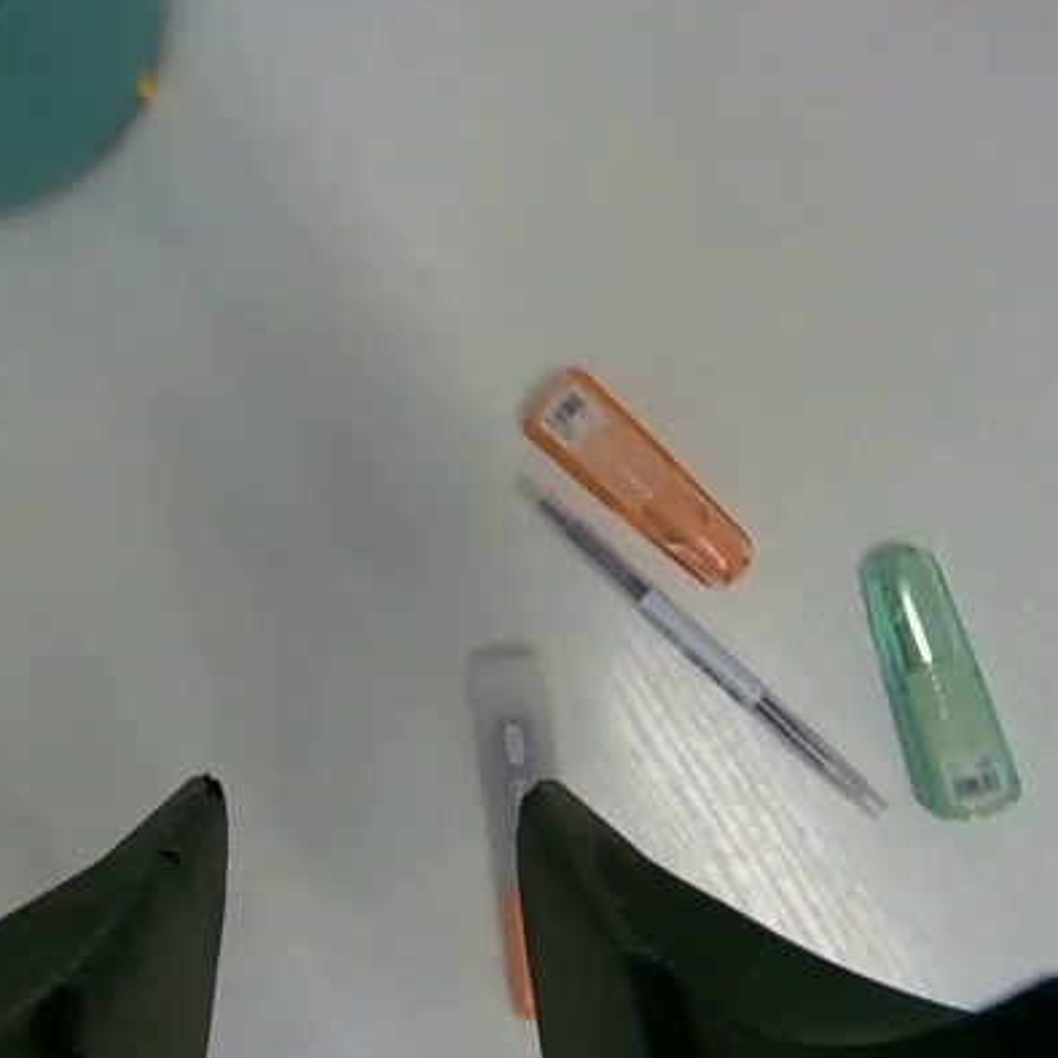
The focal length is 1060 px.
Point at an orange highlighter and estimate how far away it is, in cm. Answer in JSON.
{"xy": [573, 420], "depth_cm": 33.4}
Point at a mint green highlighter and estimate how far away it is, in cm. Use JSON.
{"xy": [959, 766], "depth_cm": 31.7}
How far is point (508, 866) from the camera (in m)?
0.349
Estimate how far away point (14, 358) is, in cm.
37.5
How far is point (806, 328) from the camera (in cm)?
33.3
